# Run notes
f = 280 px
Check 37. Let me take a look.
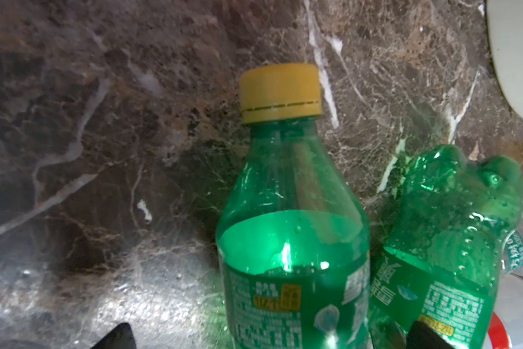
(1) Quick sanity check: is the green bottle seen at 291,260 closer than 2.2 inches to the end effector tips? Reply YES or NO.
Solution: YES
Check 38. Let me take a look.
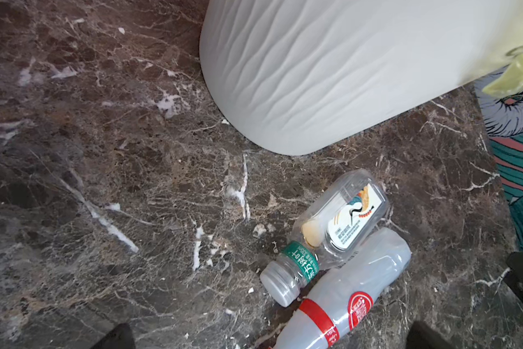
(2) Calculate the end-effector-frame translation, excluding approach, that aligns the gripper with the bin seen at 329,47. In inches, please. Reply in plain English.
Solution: Pointing the fingers straight at the bin seen at 329,47 calls for a shift of 1.7 inches right and 3.1 inches up.
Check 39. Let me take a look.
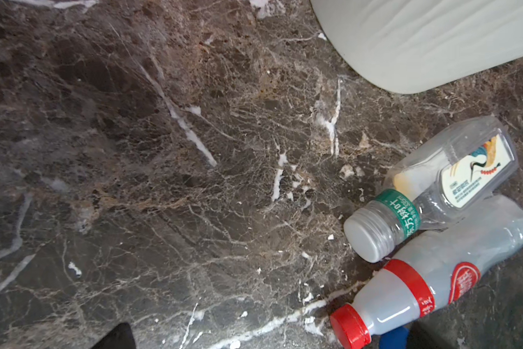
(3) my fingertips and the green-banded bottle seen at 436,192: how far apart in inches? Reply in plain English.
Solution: The distance separating the green-banded bottle seen at 436,192 from the fingertips is 7.6 inches.
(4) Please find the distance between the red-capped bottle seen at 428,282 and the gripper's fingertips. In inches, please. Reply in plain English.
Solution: From the end effector fingertips to the red-capped bottle seen at 428,282 it is 7.2 inches.
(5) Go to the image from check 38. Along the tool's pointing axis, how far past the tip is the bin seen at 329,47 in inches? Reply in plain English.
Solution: Only counting the approach direction, the bin seen at 329,47 is forward of the fingertip plane by 5.4 inches.
